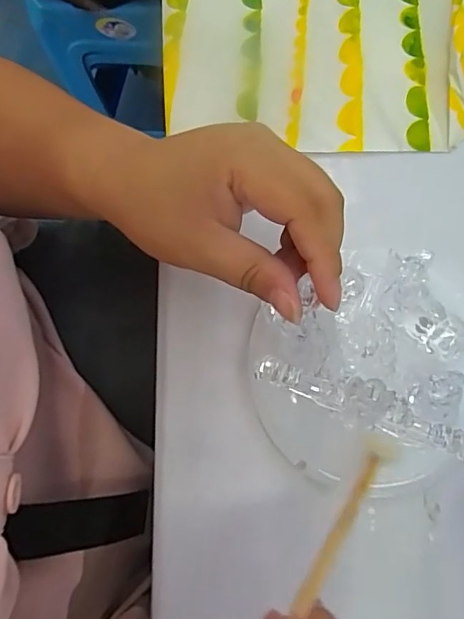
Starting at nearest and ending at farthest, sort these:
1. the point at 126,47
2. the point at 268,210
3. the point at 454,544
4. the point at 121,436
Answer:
the point at 268,210
the point at 454,544
the point at 121,436
the point at 126,47

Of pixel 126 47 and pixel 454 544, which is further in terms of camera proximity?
pixel 126 47

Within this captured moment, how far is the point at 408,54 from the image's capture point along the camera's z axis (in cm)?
30.9

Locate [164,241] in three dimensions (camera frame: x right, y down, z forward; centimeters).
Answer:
(-2.8, -3.2, 22.3)

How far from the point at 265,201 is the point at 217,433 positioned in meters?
0.14

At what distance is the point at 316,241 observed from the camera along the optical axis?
0.19 m

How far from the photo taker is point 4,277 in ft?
0.92

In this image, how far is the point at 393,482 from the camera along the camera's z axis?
0.865ft

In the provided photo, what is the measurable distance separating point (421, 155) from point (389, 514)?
0.20 m

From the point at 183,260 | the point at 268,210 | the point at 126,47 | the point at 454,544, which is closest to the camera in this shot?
the point at 268,210

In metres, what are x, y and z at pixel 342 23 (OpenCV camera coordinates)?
(0.076, -0.202, 0.313)

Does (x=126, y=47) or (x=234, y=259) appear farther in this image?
(x=126, y=47)

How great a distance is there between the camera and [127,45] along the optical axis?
0.73 meters

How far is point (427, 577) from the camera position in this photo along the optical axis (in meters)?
0.26

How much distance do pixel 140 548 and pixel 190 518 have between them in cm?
11.0

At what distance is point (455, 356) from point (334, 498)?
0.09m

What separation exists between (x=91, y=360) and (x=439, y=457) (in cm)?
24.0

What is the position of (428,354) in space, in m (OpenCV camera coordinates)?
(0.105, 0.022, 0.263)

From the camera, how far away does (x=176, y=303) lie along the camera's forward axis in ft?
1.00

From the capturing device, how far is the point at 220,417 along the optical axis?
11.38 inches

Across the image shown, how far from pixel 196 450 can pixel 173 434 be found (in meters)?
0.01

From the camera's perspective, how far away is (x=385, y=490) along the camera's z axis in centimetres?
26.4

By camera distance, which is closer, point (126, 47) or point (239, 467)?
point (239, 467)
